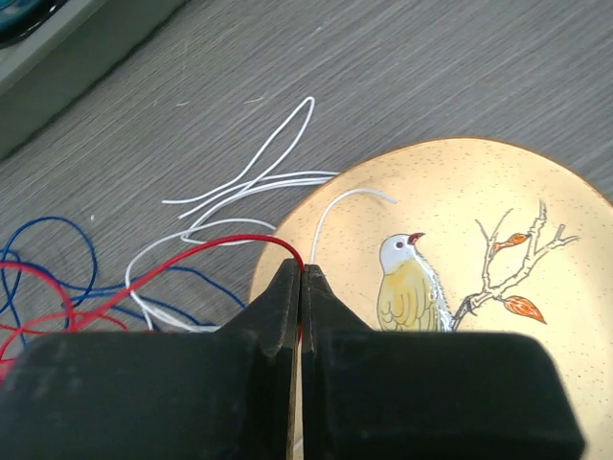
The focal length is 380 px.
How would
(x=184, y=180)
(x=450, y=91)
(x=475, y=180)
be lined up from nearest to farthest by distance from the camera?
(x=475, y=180) < (x=450, y=91) < (x=184, y=180)

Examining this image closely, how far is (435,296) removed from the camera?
0.651 feet

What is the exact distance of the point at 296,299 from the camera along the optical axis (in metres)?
0.10

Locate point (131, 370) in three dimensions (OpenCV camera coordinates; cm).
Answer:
(-1.5, 1.2, 3.2)

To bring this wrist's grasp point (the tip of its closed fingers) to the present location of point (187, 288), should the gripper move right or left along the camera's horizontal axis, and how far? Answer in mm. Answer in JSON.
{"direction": "left", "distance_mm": 71}

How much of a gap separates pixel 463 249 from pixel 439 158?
50 mm

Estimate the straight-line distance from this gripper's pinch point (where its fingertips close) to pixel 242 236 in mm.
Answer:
74

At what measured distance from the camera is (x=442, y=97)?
21.5 cm

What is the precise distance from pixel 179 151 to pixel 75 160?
76 mm

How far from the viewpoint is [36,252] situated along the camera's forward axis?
0.816 feet

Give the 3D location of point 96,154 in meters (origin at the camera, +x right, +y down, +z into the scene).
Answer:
(-0.141, -0.050, 0.248)

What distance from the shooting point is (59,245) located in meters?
0.25

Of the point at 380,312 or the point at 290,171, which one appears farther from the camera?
the point at 290,171

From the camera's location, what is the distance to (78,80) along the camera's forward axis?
23.1 cm

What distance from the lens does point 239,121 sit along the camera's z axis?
0.23m

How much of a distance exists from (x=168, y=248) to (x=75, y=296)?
72 millimetres

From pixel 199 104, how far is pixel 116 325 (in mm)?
149

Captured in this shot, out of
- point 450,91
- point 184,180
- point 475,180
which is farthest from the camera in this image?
point 184,180

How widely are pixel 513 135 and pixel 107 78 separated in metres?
0.26

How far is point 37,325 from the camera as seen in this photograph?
0.24m

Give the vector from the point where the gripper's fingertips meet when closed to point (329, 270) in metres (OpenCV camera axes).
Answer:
(0.015, 0.004, 0.055)

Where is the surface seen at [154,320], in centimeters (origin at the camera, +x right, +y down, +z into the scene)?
(-9.5, 5.6, 23.1)

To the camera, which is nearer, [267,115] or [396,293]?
[396,293]

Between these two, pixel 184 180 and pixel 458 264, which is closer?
pixel 458 264

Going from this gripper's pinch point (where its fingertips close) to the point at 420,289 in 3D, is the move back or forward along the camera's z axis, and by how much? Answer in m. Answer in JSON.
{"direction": "forward", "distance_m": 0.050}

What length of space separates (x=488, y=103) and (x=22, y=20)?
0.27m

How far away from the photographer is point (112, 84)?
0.25 metres
